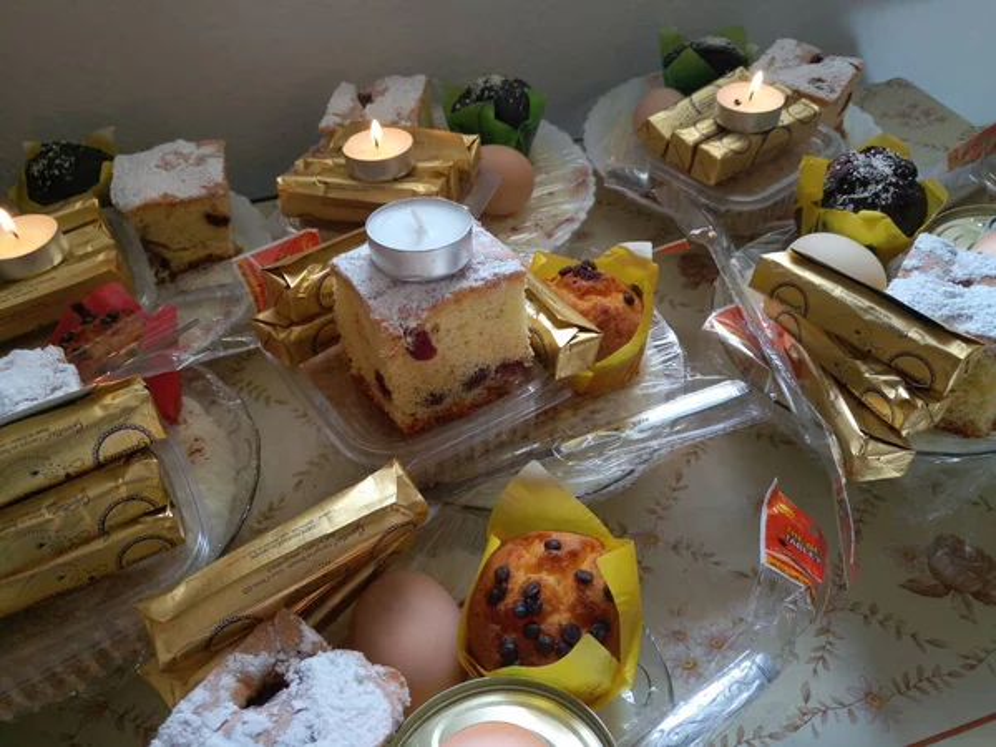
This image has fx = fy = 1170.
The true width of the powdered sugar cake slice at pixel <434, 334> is 6.8 cm.
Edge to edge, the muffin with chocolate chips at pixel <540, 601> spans 5.3 cm.
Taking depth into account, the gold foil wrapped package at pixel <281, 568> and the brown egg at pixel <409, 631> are 4.6 cm apart.
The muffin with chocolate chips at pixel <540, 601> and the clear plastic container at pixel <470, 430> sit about 8.2 cm from each other.
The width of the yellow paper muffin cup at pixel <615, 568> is 6.0 cm.
